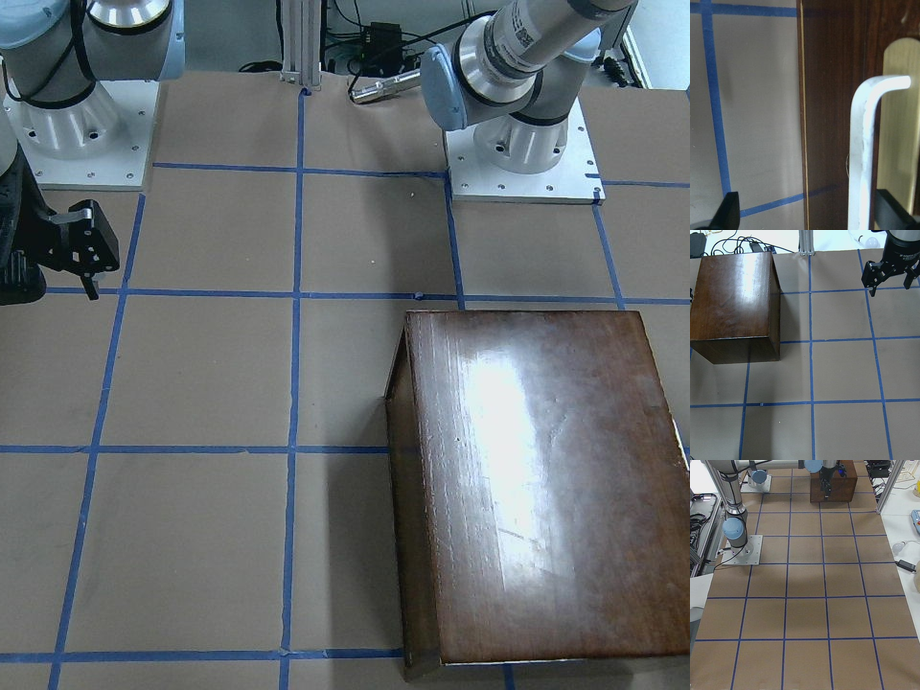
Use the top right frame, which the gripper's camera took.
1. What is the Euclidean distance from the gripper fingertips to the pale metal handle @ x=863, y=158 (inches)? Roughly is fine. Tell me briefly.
The gap is 2 in.
